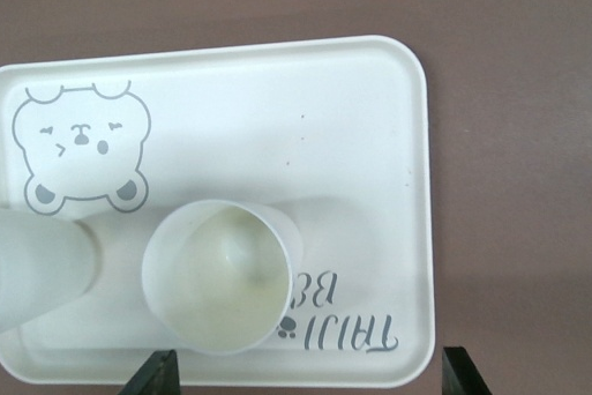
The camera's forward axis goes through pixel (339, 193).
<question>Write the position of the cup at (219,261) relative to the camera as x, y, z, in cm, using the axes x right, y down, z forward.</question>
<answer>-7.9, 4.5, 29.3</answer>
